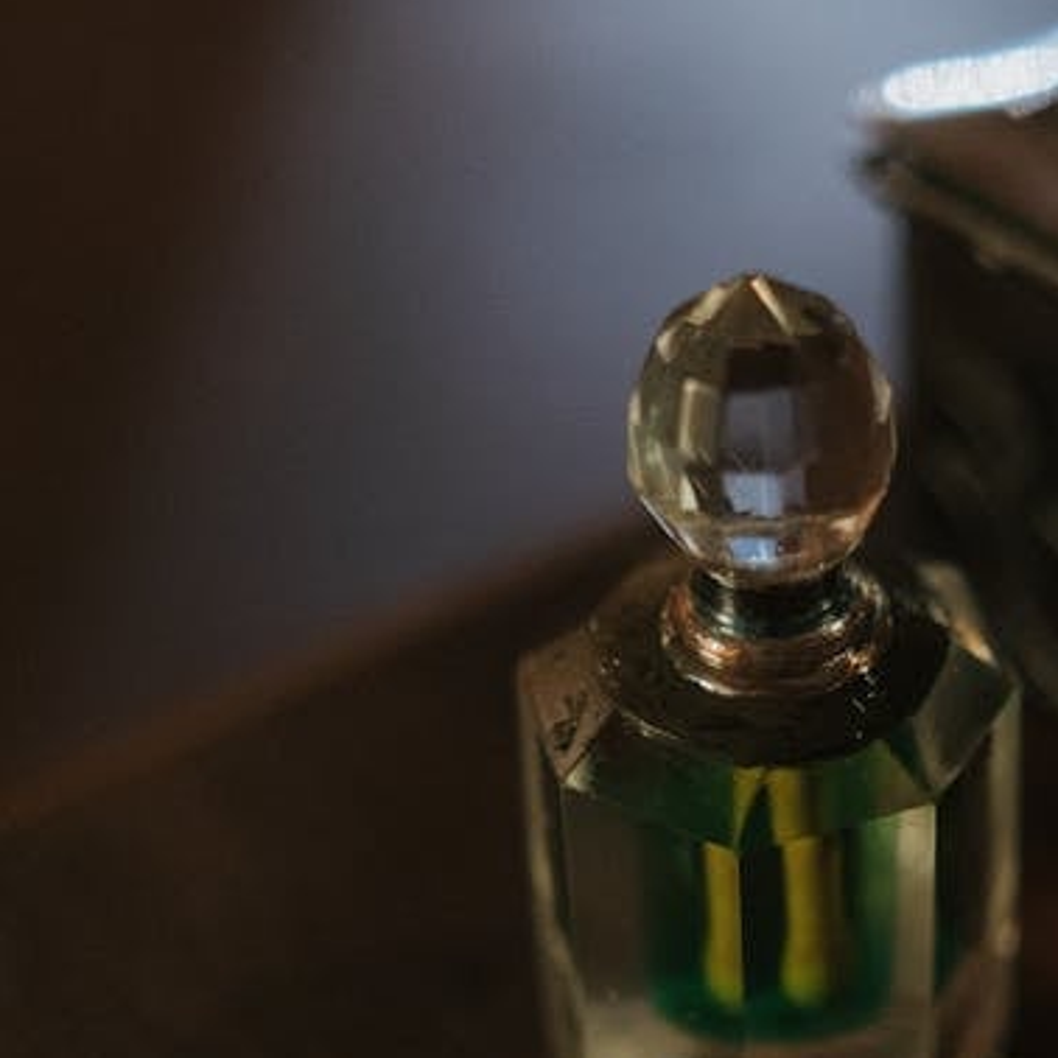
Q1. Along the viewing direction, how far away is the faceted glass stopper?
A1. 29.5 cm.

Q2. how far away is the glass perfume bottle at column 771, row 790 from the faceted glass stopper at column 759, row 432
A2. 2.6 cm.

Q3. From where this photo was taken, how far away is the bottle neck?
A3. 30.9 cm.

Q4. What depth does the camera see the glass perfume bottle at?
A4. 30.9 cm.

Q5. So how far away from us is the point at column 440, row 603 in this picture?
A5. 37.5 cm.

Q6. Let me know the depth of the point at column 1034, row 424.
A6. 35.3 cm.

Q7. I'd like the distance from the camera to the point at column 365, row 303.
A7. 41.5 cm.

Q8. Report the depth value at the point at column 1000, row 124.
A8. 34.8 cm.

